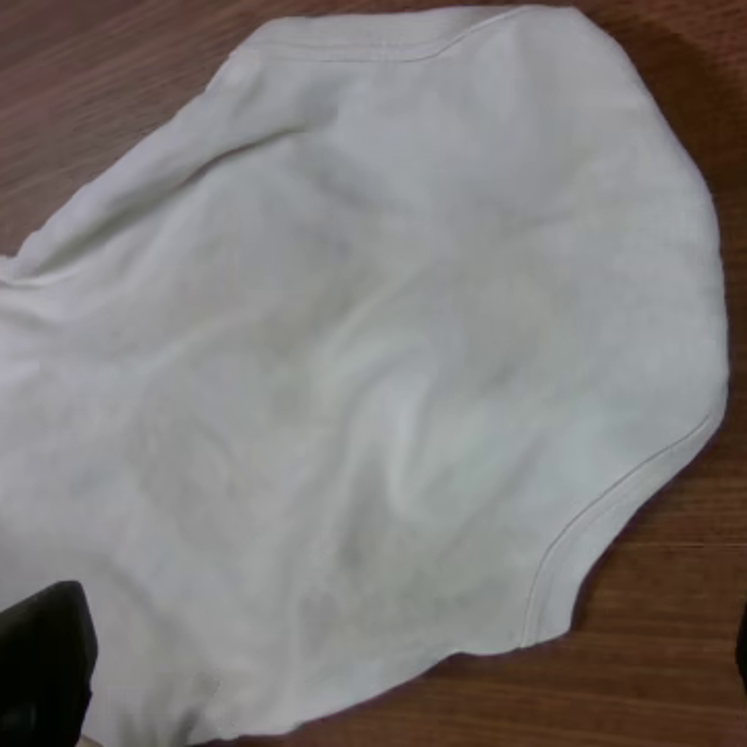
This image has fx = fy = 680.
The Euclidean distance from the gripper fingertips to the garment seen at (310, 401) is 133 mm.
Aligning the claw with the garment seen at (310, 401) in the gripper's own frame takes 40 mm to the left and 29 mm down.
